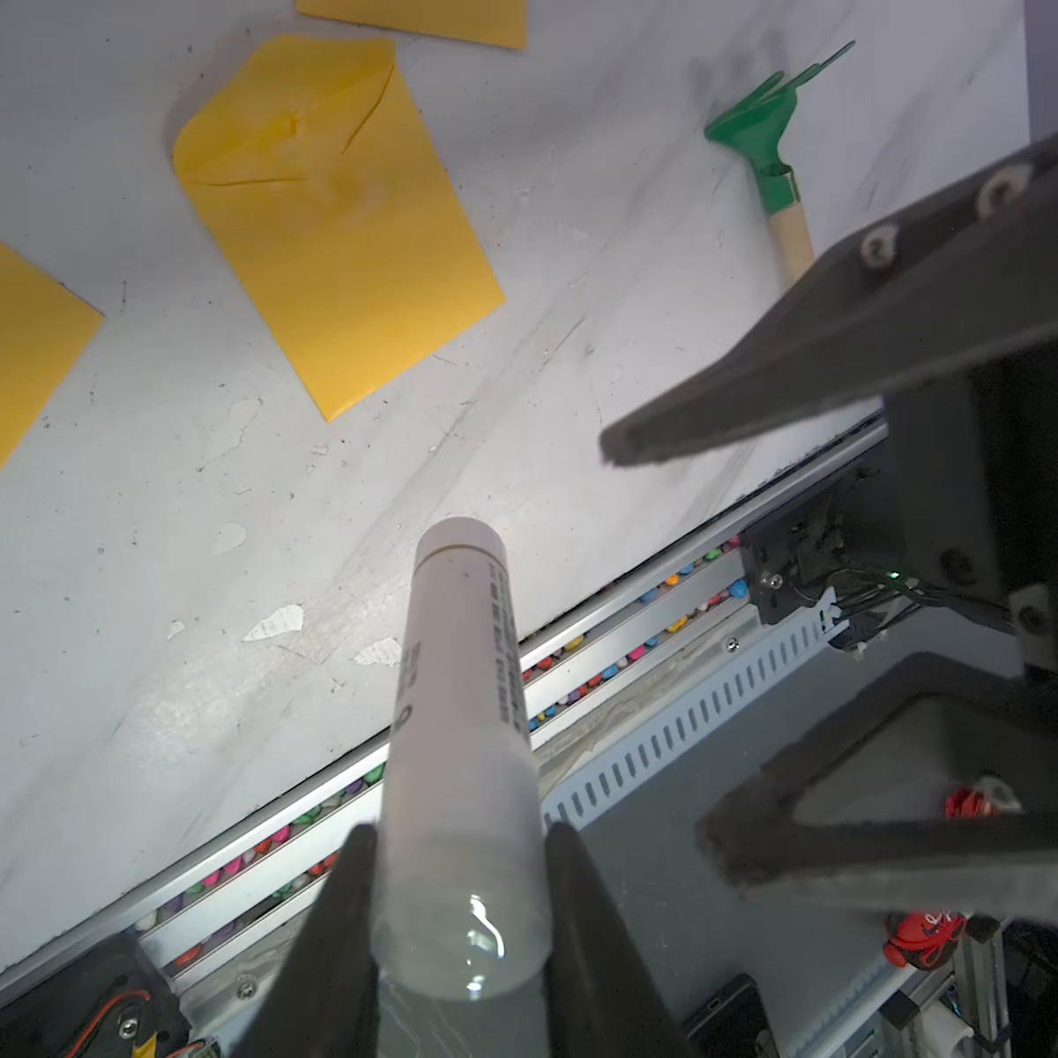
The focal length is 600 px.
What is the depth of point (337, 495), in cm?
29.5
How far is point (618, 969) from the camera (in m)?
0.067
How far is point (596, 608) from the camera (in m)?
0.370
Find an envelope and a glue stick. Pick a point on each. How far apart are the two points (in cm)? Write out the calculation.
Envelope: at (306, 160), depth ≈ 26.4 cm
Glue stick: at (458, 931), depth ≈ 7.6 cm
Gap in the image plane ≈ 21.2 cm
Depth gap = 26.4 - 7.6 = 18.8 cm
Straight-line distance = √(gap in the image plane² + depth gap²) = √(21.2² + 18.8²) = 28.3 cm
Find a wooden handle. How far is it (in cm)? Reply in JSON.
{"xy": [788, 222], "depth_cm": 35.1}
